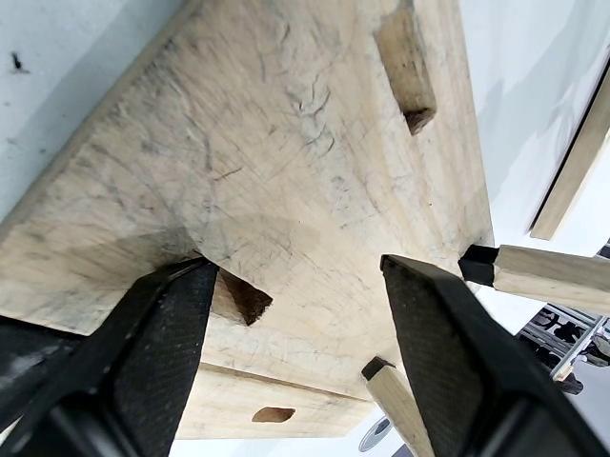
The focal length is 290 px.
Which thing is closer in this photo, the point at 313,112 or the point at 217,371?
the point at 313,112

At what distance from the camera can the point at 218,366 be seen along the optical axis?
121mm

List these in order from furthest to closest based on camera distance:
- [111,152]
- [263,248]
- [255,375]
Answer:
[255,375] > [263,248] > [111,152]

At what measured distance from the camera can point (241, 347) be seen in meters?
0.12

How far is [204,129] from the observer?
0.07 metres

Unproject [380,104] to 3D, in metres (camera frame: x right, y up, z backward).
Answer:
(0.025, 0.045, -0.091)

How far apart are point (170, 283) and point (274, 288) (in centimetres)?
4.8

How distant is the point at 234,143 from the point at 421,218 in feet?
0.37

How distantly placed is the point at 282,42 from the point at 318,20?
0.036 feet

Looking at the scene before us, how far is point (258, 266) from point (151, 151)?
4.8 centimetres

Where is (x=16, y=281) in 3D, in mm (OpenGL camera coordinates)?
(-65, -8, -66)

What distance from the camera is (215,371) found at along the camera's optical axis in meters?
0.12

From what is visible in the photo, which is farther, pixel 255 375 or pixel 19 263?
pixel 255 375

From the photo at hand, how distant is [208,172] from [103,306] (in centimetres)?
4.7

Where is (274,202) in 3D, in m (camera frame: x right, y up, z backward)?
(-0.008, 0.014, -0.091)

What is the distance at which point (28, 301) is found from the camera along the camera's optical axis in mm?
69

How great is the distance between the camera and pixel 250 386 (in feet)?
0.48

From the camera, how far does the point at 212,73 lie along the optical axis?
6.4cm

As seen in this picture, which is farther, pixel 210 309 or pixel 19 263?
pixel 210 309

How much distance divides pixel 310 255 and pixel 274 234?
0.068 ft

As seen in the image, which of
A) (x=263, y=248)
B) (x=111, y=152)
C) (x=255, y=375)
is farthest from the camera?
(x=255, y=375)

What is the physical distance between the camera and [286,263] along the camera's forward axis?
0.356 ft

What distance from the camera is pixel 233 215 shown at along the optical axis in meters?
0.09
